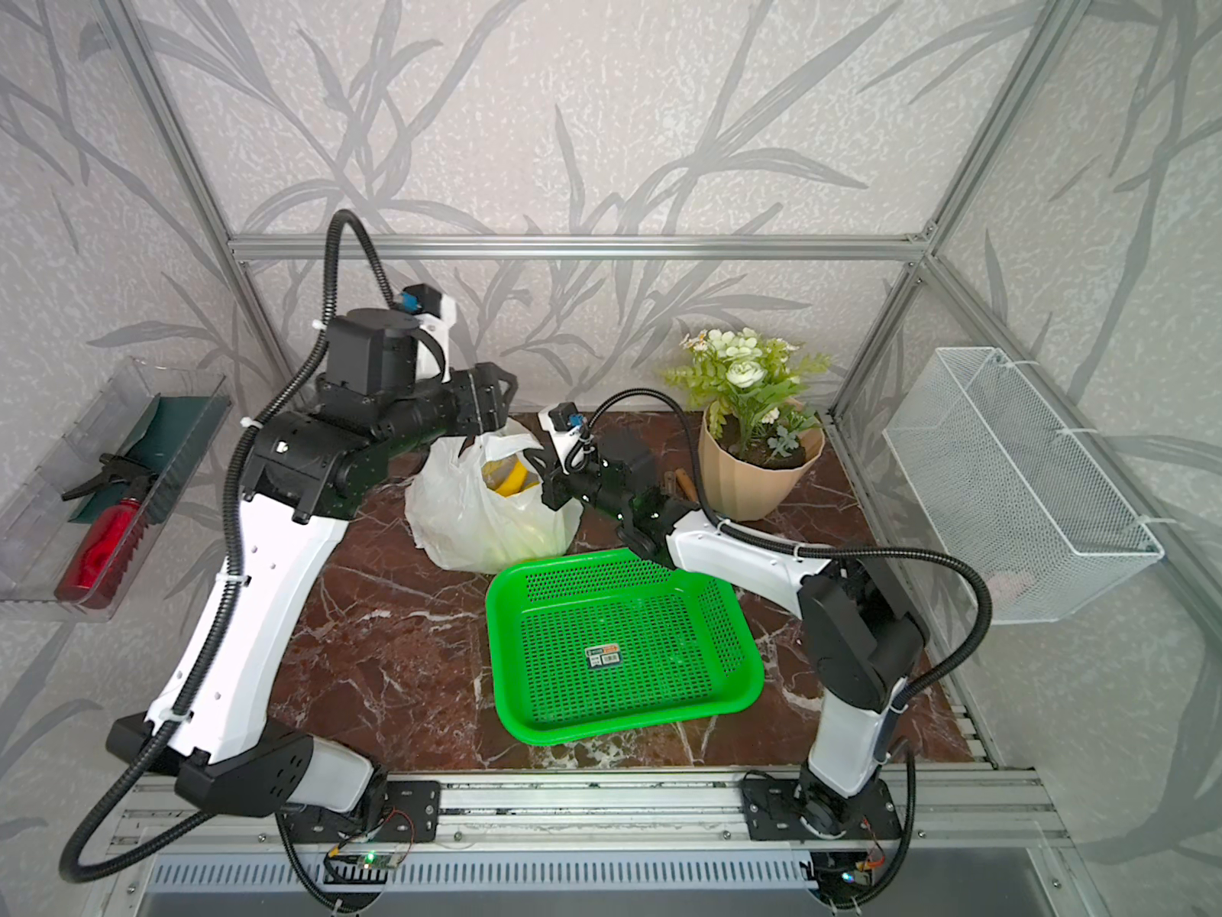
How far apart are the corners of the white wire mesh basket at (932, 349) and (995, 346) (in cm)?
9.8
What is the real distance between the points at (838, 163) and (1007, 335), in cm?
35.9
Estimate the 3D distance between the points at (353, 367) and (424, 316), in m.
0.12
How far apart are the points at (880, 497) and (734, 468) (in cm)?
42.9
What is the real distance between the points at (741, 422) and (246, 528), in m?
0.78
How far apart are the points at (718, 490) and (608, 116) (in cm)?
62.1
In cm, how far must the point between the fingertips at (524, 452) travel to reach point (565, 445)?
11.2
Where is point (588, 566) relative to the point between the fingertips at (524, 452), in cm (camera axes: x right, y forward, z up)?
10.0, 4.7, -18.1
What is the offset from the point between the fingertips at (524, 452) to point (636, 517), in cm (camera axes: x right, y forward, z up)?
14.5, -15.5, -8.3
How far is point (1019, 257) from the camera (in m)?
0.81
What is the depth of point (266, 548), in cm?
39.4
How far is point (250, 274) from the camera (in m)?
1.00
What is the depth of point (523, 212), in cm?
93.9
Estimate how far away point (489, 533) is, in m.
0.88
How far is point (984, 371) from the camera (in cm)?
82.4
